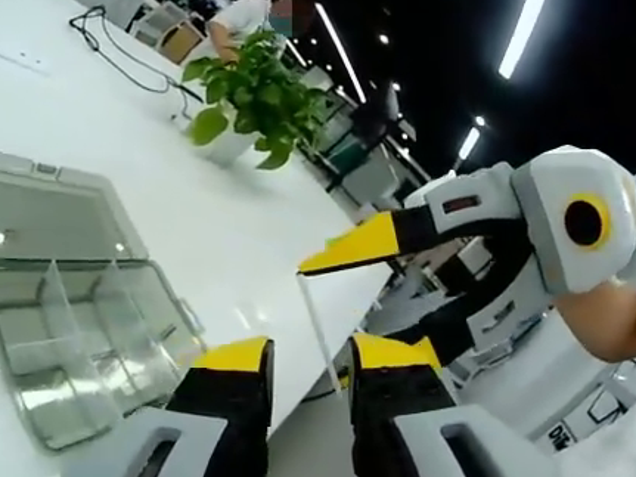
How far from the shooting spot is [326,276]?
2.495 feet

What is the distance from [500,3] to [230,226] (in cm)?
307.0

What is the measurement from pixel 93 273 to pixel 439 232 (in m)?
0.235

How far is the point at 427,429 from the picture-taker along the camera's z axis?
0.059 metres

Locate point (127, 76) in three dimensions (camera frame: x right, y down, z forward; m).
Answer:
(-0.445, -0.365, 0.550)

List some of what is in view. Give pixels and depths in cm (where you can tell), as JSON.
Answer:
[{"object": "thin clear divider", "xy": [319, 334]}, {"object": "box", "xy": [80, 343], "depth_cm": 13.2}, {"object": "plant", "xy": [251, 98], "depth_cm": 58.0}]

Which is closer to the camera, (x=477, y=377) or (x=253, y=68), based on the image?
(x=253, y=68)

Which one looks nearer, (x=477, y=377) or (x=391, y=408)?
(x=391, y=408)

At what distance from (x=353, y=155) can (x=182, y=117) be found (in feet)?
4.758

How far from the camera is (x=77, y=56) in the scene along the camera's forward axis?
393 millimetres

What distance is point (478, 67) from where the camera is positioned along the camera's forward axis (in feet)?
9.569

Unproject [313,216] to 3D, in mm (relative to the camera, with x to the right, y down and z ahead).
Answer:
(-16, -79, 1110)

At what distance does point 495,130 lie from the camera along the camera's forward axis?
3.653 m

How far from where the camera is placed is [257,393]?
77 mm

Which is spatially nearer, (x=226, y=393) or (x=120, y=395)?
(x=226, y=393)

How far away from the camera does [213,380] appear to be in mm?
81

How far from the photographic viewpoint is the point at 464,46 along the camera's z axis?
282.2 cm

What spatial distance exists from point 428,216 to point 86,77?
0.596m
